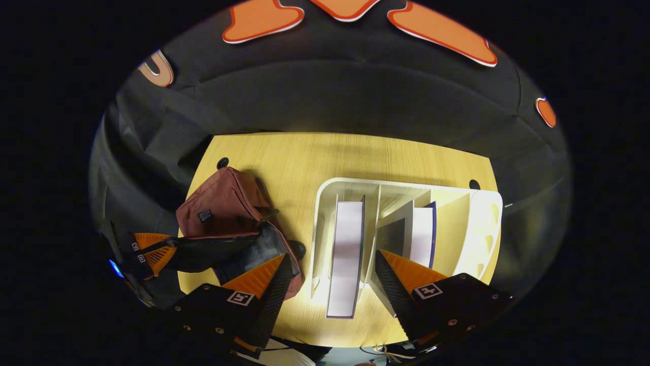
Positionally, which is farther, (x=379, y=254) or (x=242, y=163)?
(x=242, y=163)

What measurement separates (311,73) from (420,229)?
28.1 centimetres

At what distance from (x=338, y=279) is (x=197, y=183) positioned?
570 mm

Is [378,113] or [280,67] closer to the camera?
[280,67]

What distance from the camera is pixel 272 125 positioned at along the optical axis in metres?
0.40

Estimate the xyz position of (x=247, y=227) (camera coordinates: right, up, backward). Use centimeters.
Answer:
(-16.1, -9.5, -30.0)

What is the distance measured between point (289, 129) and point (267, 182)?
17.9 cm

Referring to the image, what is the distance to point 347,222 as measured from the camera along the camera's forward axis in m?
0.16

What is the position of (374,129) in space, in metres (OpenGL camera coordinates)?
(0.120, 0.162, -0.365)

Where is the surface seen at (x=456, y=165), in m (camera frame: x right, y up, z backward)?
(0.417, 0.079, -0.387)

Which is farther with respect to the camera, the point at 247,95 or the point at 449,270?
the point at 247,95

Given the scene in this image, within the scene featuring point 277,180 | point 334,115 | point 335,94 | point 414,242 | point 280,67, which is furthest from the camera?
point 277,180

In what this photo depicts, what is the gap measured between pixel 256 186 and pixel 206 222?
16.7 centimetres

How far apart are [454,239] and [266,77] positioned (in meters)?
0.46

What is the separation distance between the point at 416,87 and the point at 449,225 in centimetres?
28.1

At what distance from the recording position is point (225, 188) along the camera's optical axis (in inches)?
12.78

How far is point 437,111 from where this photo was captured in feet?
0.73

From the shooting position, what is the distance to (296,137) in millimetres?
476

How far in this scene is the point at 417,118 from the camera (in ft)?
0.89

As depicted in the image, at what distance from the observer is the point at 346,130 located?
402 millimetres

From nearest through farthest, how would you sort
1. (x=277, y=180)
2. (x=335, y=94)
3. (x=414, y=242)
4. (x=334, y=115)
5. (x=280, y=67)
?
(x=414, y=242) < (x=280, y=67) < (x=335, y=94) < (x=334, y=115) < (x=277, y=180)

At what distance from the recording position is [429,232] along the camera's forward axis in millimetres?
135

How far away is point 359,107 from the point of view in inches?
10.95
